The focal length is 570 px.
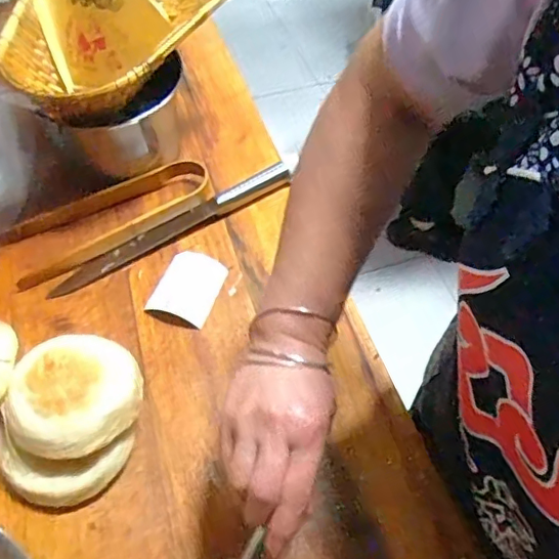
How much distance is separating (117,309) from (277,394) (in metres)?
0.282

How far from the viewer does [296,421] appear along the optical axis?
37.7cm

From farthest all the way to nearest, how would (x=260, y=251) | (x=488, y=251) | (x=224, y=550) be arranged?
(x=260, y=251), (x=224, y=550), (x=488, y=251)

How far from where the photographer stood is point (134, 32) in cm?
61.0

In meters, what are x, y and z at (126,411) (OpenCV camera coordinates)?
(-0.132, 0.113, 0.487)

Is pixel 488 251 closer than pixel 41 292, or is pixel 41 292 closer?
pixel 488 251

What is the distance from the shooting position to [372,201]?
38.6 centimetres

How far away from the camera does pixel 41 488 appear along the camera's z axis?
0.475m

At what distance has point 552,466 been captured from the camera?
0.250 metres

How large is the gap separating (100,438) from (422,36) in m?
0.381

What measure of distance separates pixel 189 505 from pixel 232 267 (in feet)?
0.824

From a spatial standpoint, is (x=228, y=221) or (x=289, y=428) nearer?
(x=289, y=428)

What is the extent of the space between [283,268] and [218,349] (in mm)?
177

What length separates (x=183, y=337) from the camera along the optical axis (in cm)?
58.4

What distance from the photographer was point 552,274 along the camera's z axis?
235mm

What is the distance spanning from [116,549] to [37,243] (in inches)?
13.48

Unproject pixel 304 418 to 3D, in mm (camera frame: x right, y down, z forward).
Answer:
(16, 91, 378)

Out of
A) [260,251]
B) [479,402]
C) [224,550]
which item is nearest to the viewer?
[479,402]

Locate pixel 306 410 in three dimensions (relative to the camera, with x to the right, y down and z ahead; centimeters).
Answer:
(1.7, 8.7, 38.1)

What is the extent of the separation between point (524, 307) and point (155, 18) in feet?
1.758

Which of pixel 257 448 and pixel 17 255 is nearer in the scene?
pixel 257 448

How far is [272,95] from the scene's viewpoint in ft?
6.812

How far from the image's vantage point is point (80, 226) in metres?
0.652
